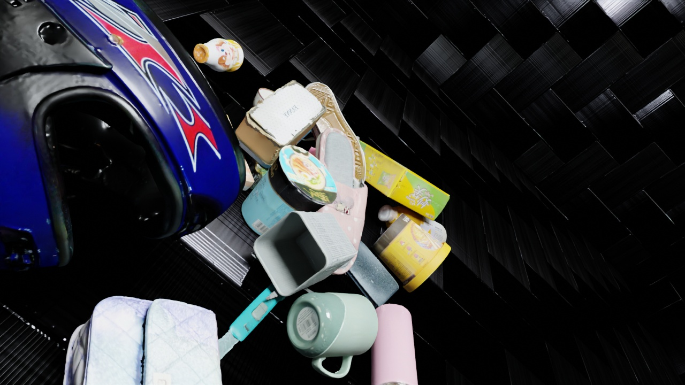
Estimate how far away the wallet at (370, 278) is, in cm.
88.1
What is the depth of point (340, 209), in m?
0.804
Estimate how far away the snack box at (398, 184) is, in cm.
108.7
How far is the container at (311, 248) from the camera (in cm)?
69.8
